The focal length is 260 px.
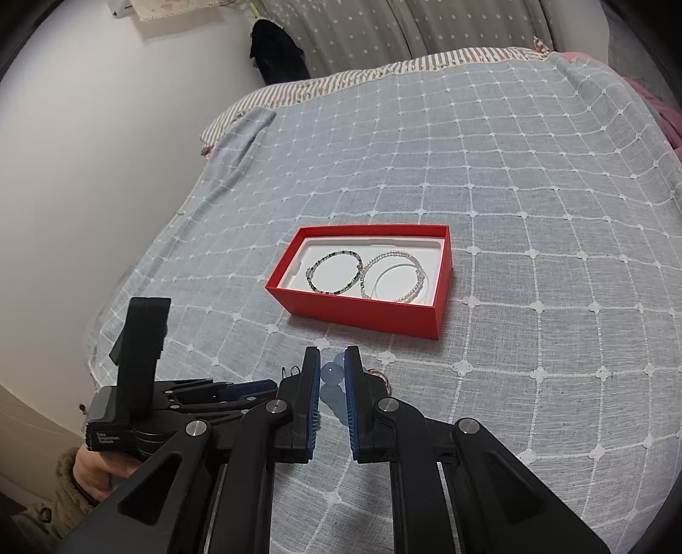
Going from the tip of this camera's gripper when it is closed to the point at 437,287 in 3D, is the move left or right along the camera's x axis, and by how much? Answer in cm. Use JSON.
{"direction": "right", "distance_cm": 8.4}

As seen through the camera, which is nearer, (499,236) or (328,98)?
(499,236)

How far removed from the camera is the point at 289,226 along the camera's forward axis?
45.3cm

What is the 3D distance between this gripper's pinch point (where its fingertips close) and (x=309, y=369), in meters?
0.03

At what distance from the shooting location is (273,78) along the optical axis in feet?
6.34

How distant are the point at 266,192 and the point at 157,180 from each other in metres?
1.33

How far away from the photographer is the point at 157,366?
0.37 metres

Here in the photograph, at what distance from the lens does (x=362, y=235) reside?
0.29m

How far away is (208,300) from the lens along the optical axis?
0.41 m

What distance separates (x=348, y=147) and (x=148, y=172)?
146.6 cm

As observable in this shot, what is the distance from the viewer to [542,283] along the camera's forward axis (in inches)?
8.43

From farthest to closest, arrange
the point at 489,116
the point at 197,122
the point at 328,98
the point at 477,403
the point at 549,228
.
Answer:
1. the point at 197,122
2. the point at 328,98
3. the point at 489,116
4. the point at 549,228
5. the point at 477,403

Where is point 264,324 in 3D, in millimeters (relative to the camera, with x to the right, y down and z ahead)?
(-89, 47, 329)

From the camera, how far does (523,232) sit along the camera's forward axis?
26.0 cm

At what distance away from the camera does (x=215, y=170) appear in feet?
2.69

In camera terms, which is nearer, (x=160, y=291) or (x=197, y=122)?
(x=160, y=291)

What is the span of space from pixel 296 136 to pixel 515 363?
0.84 meters

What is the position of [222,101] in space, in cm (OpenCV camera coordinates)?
(-92.5, -155.1, 162.9)

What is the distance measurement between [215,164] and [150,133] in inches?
41.04

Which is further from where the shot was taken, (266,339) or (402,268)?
(266,339)

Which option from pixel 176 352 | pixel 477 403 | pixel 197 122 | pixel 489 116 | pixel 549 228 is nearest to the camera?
pixel 477 403

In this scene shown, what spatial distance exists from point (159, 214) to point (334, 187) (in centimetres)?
150.0

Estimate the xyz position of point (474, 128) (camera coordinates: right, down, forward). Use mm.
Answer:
(316, -358, 444)

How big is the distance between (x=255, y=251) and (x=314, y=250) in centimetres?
17.3

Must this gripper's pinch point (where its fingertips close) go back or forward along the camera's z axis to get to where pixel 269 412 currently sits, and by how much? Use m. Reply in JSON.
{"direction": "back", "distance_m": 0.055}

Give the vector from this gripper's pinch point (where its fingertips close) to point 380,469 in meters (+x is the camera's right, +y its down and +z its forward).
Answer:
(0.038, 0.113, 0.046)

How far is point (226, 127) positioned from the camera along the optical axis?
2.813 feet
